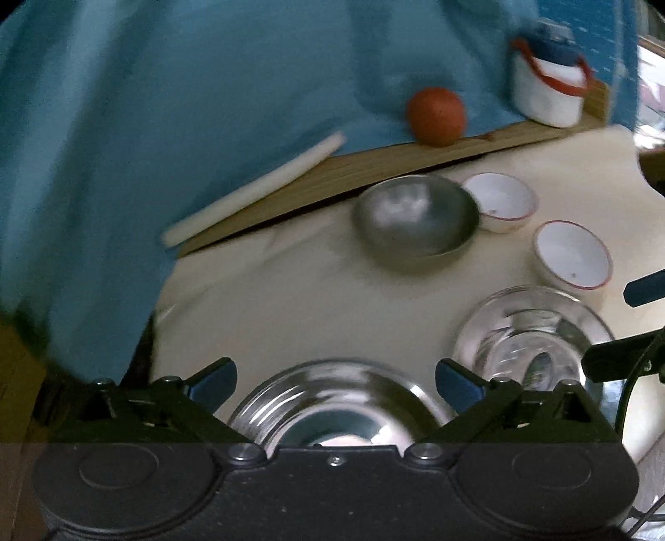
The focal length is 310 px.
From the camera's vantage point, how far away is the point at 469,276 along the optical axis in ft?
0.890

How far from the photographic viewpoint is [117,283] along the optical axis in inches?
8.82

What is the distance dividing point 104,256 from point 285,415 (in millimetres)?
186

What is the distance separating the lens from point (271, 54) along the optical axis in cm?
24.2

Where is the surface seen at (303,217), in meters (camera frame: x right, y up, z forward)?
(-0.033, 0.086, 0.353)

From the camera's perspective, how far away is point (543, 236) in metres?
0.244

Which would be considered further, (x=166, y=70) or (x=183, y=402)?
(x=166, y=70)

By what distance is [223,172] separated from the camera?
0.299 metres

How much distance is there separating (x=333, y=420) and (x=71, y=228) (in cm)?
21.6

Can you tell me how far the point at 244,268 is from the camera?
1.106ft

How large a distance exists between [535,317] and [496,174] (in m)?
0.175

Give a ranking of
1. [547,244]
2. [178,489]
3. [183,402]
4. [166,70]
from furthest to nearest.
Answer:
[547,244] > [166,70] > [183,402] > [178,489]

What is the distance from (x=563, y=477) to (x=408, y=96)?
36.9cm

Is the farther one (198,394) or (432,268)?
(432,268)

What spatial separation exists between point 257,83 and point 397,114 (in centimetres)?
16.3

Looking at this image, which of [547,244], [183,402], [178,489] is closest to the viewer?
[178,489]

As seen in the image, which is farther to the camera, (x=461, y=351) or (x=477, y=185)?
(x=477, y=185)

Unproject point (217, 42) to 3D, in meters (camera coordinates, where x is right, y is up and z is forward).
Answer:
(-0.108, 0.237, 0.211)

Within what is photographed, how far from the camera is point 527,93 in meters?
0.285

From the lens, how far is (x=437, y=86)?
0.964 ft

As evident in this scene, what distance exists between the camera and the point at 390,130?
1.064ft

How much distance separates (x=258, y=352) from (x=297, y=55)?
298 millimetres

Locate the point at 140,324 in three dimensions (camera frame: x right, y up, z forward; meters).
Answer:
(-0.175, -0.030, 0.248)
